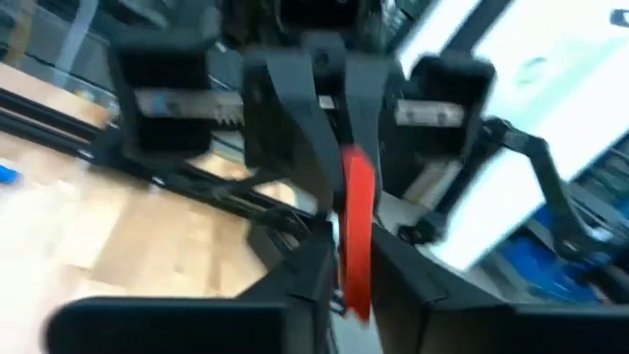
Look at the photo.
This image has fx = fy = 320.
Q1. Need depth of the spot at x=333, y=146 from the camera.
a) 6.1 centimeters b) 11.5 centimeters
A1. b

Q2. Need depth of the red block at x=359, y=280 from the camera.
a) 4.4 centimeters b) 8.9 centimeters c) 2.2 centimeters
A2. b

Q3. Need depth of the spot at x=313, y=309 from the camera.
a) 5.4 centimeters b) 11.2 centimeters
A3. a

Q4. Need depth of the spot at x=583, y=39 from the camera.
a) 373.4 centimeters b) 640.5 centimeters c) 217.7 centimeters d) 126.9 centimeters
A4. c

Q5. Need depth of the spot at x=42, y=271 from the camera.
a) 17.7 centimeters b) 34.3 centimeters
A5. b

